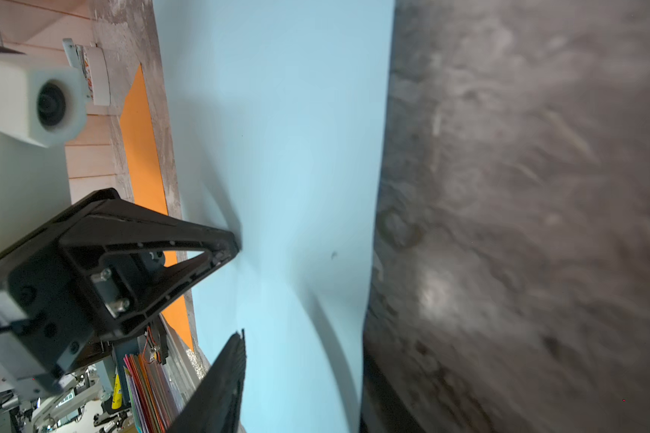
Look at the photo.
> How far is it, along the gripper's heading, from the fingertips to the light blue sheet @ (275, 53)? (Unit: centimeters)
4.3
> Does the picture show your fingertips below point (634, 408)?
no
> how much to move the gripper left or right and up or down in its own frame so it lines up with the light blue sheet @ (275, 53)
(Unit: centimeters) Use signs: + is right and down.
(-0.8, -9.3)
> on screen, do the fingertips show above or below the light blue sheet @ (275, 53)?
below
